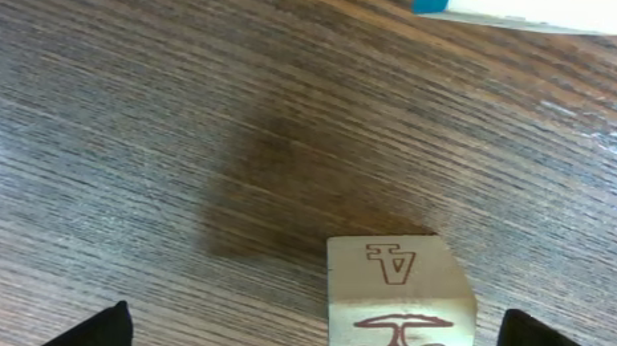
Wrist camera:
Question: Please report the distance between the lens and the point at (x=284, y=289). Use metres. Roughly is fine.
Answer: ~0.12 metres.

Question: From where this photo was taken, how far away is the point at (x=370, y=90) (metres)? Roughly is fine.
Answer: ~0.10 metres.

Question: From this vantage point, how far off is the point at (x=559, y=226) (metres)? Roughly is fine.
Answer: ~0.11 metres.

